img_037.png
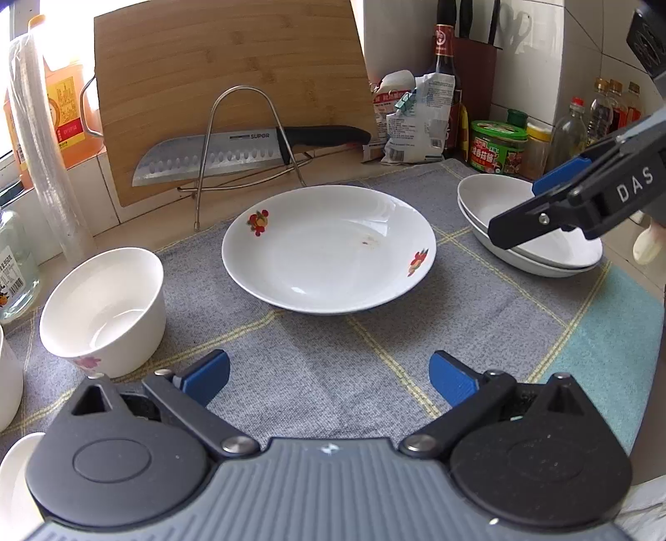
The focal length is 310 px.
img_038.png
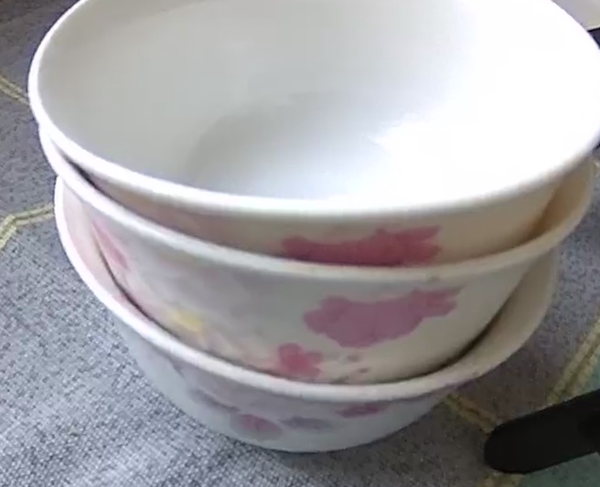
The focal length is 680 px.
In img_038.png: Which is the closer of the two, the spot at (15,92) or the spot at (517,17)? spot at (517,17)
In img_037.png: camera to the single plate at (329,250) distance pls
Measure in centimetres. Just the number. 28.7
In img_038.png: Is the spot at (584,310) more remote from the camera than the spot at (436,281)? Yes
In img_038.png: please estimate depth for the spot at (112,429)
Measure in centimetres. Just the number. 15.6
